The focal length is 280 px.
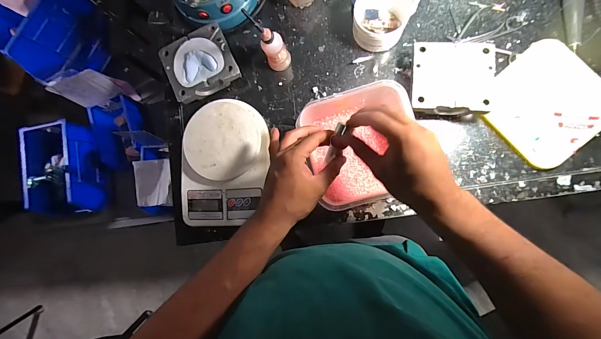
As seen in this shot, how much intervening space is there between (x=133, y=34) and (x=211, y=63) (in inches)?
9.70

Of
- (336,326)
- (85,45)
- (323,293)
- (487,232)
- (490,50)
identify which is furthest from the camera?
(85,45)

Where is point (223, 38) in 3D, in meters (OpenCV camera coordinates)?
(-0.147, -0.249, 0.540)

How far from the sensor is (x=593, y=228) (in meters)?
1.25

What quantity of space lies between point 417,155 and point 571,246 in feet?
5.01

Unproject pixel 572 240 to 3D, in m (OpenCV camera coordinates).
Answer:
(1.228, 0.322, 1.279)

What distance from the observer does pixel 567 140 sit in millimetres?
477

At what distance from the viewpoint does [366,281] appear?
0.25 meters

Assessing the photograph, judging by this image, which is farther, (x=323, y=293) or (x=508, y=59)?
(x=508, y=59)

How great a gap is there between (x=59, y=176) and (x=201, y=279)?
22.52 inches

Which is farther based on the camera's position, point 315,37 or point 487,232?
point 315,37

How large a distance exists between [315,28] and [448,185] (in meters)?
0.41

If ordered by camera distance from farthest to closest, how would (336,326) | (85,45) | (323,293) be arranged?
(85,45) → (323,293) → (336,326)

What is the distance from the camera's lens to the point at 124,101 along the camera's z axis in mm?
708

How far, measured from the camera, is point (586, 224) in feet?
4.13

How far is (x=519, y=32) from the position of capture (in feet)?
1.67

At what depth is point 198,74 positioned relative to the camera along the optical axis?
21.30 inches

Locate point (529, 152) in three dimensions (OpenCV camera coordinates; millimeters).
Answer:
(392, -29, 484)

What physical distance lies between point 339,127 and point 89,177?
68.8cm

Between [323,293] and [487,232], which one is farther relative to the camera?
[487,232]

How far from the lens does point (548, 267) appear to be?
263 mm

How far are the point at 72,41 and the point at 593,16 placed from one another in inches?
41.91

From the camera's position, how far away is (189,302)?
12.33 inches
